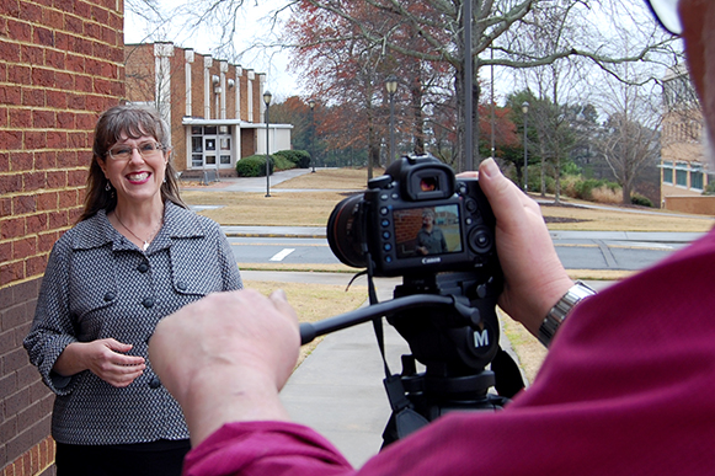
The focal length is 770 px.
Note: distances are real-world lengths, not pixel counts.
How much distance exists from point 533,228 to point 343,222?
0.43m

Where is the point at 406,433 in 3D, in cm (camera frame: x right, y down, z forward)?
(8, 33, 130)

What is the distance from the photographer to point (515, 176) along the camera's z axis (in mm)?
40625

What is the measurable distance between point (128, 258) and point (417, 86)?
28.9m

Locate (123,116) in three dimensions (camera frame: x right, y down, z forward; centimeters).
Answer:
(-91, -47, 297)

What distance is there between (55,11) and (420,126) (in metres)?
31.6

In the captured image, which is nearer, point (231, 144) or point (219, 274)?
point (219, 274)

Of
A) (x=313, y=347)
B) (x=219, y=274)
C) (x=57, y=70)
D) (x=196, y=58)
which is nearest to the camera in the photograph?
(x=219, y=274)

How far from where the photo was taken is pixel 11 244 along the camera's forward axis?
338 cm

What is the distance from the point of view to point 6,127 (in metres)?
3.33

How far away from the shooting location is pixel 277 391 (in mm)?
858

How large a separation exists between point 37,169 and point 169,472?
1.64m

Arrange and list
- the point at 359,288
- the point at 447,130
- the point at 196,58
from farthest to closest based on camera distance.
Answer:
the point at 196,58, the point at 447,130, the point at 359,288

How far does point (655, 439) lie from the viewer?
566 millimetres

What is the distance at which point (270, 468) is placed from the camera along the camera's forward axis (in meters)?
0.77

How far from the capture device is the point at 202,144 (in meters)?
49.4

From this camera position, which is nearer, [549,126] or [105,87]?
[105,87]

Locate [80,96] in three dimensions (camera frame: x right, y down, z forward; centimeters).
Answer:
(-140, -71, 387)

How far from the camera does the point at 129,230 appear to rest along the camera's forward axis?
117 inches

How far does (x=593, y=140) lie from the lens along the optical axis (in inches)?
1465

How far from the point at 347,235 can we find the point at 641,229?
2019cm

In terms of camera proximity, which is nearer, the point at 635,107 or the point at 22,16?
the point at 22,16

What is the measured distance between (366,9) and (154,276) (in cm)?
1930
